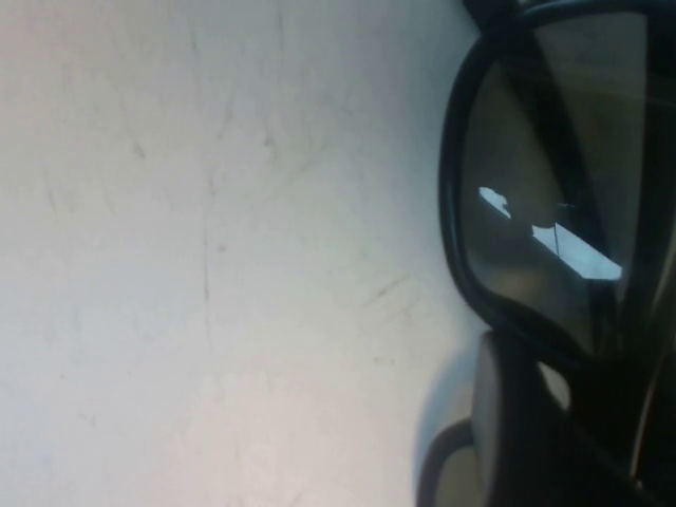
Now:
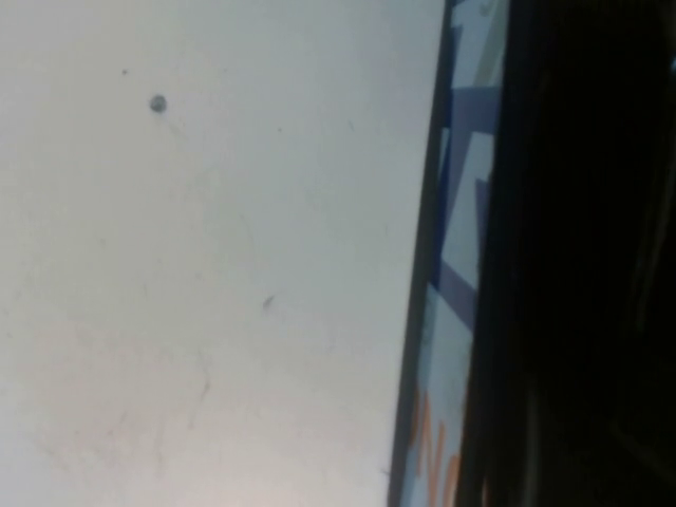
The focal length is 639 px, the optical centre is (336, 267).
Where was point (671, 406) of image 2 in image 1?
on the gripper
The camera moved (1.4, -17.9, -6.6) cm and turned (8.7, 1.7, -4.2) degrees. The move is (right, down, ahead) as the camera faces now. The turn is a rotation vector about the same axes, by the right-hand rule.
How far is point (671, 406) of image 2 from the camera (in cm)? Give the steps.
Same point in image 1: it moves with the camera, so can't triangulate
Depth by eye ≈ 9.2 cm
